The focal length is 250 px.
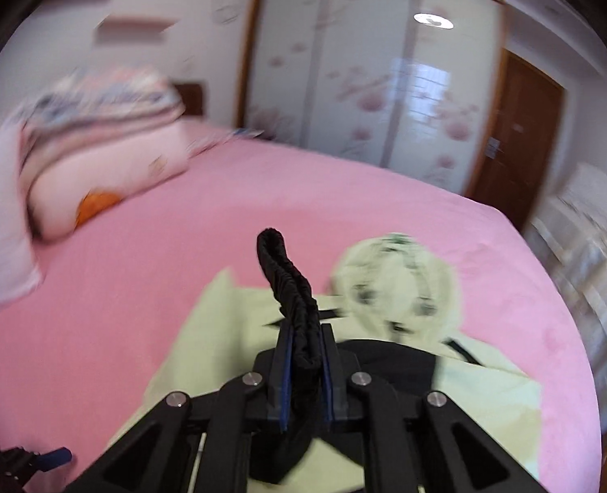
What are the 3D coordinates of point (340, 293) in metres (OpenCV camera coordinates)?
(0.061, 0.076, 0.401)

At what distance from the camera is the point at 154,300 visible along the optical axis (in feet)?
1.166

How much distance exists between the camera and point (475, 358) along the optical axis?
30.8 centimetres

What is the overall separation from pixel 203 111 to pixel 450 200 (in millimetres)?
1666

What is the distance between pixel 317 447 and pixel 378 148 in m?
2.020

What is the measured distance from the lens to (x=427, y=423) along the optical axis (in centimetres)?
5.3

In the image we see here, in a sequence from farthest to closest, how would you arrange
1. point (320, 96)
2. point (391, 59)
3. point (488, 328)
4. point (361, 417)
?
point (320, 96), point (391, 59), point (488, 328), point (361, 417)

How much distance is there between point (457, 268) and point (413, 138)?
1.528 metres

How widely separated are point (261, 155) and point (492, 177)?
7.893 feet

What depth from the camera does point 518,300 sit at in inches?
18.15

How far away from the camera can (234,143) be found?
4.475 ft

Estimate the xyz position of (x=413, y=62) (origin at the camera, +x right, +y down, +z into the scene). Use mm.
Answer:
(820, -1417, 1376)

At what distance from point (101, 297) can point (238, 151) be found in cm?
105.2

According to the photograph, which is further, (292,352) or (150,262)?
(150,262)

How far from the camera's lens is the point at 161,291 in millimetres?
376

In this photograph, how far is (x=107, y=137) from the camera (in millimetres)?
512

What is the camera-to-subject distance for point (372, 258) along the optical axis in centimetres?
48.9

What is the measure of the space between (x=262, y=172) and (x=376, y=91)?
52.97 inches

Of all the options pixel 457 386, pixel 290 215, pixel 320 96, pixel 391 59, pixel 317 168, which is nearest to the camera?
pixel 457 386

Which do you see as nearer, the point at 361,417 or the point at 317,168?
the point at 361,417

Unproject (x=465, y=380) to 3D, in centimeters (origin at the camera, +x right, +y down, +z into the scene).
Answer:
(24.5, 19.6, 27.6)

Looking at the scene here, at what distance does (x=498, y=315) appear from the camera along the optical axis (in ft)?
1.360

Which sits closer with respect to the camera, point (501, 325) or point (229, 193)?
point (501, 325)
